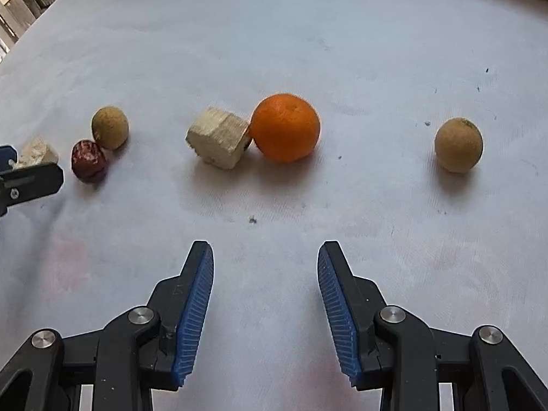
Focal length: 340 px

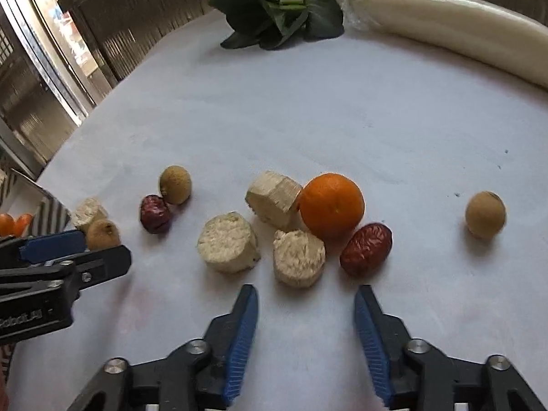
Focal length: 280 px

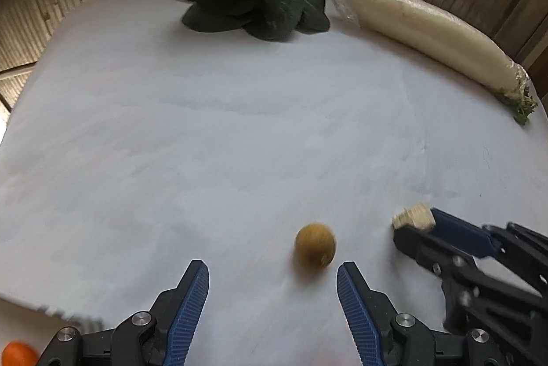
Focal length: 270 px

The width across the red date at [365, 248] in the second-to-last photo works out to 1.9 cm.
